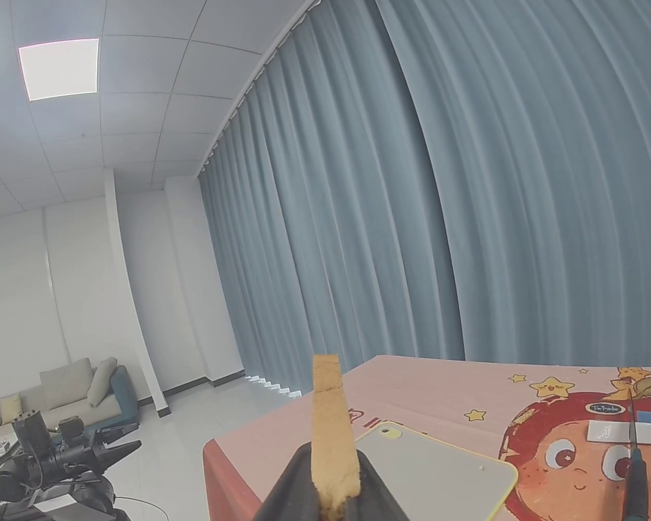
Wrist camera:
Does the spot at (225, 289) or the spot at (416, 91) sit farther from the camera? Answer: the spot at (225, 289)
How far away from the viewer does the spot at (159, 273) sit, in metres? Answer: 3.3m
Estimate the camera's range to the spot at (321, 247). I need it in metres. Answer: 1.8m
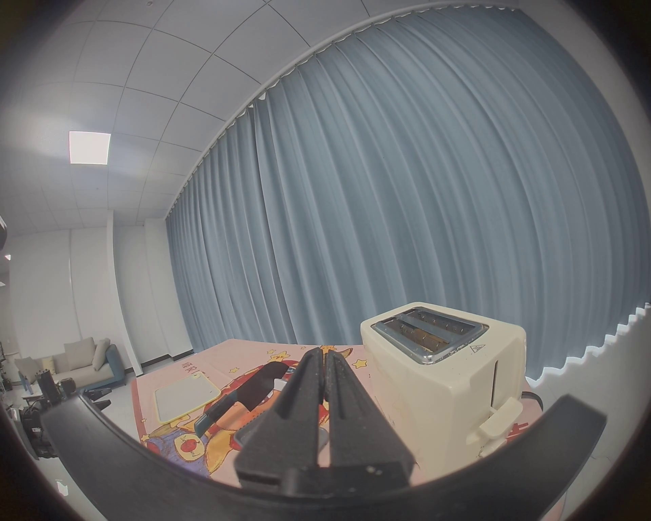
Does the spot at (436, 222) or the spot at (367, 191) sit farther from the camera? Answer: the spot at (367, 191)
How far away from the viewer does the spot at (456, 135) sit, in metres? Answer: 0.7m
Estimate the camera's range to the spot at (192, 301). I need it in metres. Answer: 2.4m
